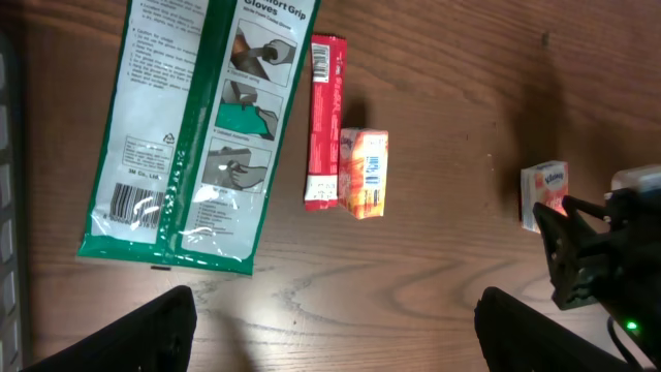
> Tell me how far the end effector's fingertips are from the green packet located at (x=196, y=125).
About 22 centimeters
